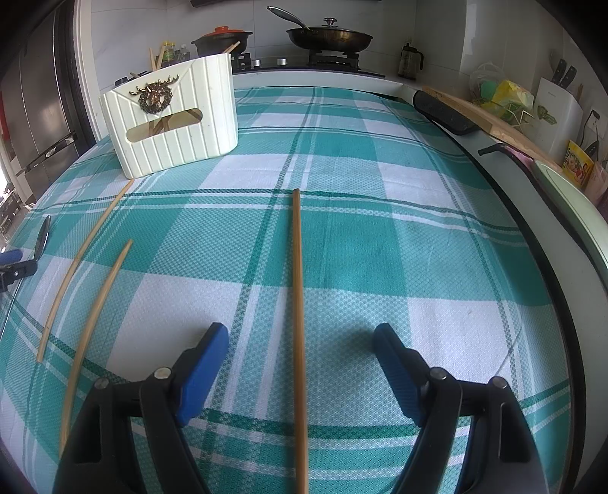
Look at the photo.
So how far away from us is the spot at pixel [488, 321] in this picture? Give it in cm. Number only. Answer: 11.7
Give me the depth of the spot at pixel [274, 301]. Give it in cm. Number only. Answer: 13.2
How far does the camera sit from the spot at pixel [324, 94]? Give it in cm. Number only. Answer: 47.2
What's the 3D distance the spot at pixel [324, 94] to the spot at pixel [488, 321]? Give it in cm. Number only. Answer: 58.7
Checking: how far is the spot at pixel [130, 345] from my camera right now? Give it in cm. Number only. Answer: 10.9
How far from the camera would you say the spot at pixel [444, 260] is? Give it in cm. Number only. Answer: 15.0
